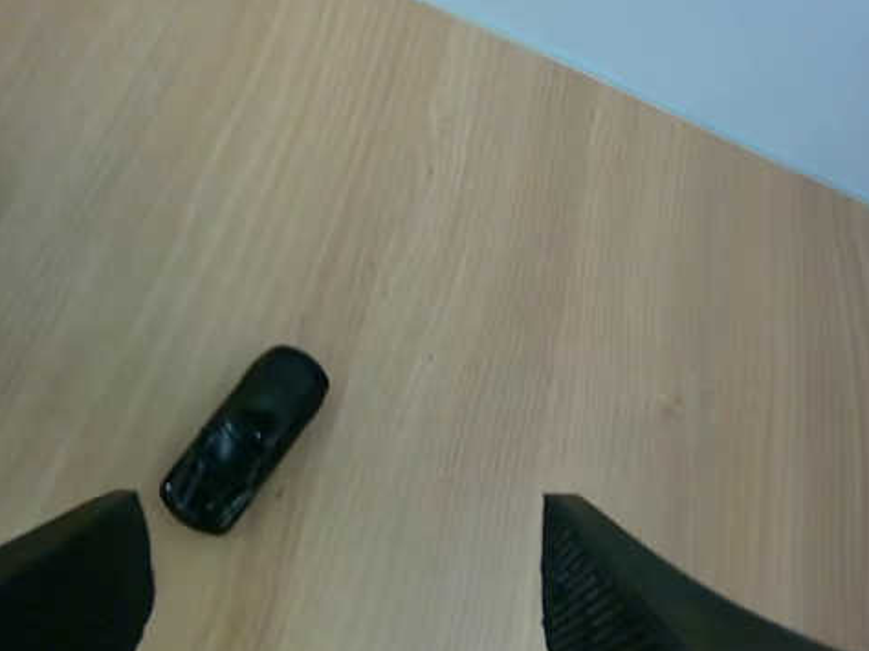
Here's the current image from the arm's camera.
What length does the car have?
~6.8 cm
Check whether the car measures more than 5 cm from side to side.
no
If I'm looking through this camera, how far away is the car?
~23.0 cm
